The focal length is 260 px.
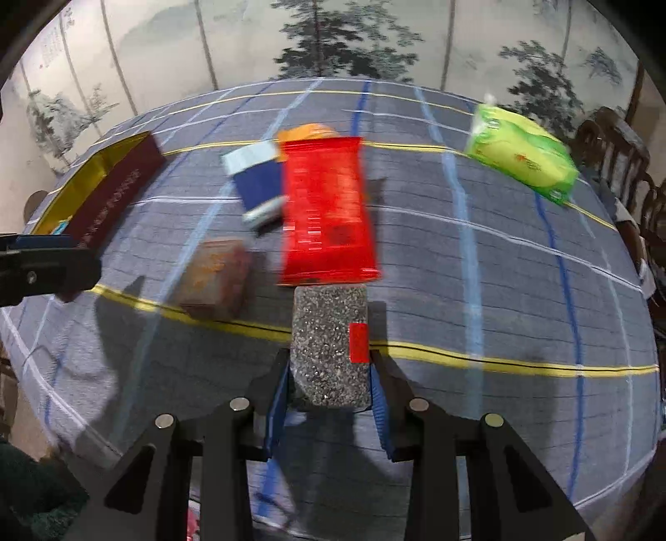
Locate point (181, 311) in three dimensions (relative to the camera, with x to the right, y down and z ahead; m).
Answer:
(-0.098, 0.015, 0.150)

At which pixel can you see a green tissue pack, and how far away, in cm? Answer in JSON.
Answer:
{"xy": [524, 153], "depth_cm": 18.1}

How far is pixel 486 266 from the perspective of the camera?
6.20 inches

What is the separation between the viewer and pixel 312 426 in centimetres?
11.3

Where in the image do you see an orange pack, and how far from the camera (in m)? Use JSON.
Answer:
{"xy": [308, 132], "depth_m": 0.198}

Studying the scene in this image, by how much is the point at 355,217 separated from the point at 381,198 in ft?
0.17

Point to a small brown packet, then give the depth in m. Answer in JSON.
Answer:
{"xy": [217, 274], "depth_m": 0.136}

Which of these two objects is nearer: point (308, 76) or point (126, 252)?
point (126, 252)

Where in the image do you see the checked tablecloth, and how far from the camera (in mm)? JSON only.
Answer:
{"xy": [478, 291], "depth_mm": 148}

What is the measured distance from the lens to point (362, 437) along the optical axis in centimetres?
10.9

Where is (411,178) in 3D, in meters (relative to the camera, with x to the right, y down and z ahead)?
(0.075, -0.099, 0.207)

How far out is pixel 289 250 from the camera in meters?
0.15

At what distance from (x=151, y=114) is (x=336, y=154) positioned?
0.69 meters

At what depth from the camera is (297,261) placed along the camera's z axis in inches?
6.04

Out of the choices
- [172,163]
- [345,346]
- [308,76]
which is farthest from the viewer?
[308,76]

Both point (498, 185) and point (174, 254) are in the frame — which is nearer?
point (174, 254)

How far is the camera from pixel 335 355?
10.3cm

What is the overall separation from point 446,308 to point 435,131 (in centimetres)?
25.9

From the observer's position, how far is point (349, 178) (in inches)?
6.32

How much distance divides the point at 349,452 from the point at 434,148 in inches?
11.31

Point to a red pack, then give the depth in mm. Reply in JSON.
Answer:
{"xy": [328, 212], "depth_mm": 157}

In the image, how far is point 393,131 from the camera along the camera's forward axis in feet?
0.85

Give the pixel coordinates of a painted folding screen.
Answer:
[333, 37]
